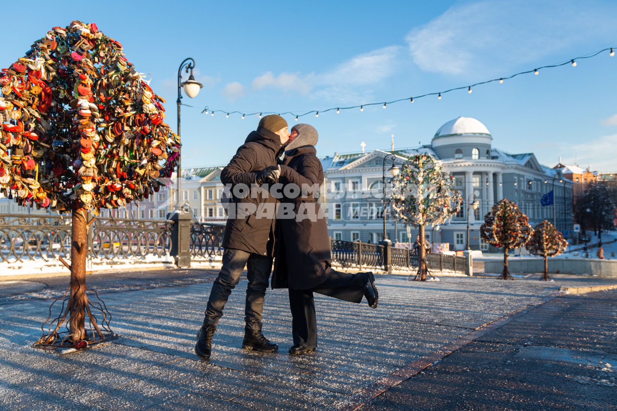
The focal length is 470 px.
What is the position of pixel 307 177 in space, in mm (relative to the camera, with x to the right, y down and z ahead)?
(-9, -224, 3701)

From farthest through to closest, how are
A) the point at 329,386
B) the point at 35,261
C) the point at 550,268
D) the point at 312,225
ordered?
the point at 550,268 → the point at 35,261 → the point at 312,225 → the point at 329,386

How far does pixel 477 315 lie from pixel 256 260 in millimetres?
3672

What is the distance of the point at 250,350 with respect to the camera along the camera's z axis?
152 inches

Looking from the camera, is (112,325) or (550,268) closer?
(112,325)

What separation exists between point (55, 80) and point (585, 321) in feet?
21.1

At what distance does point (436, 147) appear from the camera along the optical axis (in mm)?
59375

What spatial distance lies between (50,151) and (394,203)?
1385cm

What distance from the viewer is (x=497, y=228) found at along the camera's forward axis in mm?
23291

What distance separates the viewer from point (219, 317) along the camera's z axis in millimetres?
3561

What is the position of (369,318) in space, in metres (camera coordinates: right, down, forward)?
(0.73, 1.36, 5.71)

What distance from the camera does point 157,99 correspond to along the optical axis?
4.17m

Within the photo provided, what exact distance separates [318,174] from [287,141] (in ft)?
1.42

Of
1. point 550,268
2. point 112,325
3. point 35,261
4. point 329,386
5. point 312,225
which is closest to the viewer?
point 329,386

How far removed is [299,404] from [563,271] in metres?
35.8

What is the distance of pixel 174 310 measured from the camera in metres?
5.90

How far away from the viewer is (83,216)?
166 inches

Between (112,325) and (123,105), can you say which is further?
(112,325)

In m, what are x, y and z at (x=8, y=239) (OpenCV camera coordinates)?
(-6.52, 0.73, 10.05)

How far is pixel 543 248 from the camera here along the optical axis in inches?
997

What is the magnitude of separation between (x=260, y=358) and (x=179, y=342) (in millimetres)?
889

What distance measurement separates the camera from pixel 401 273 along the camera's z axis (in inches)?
826

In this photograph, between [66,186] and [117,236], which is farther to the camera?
[117,236]
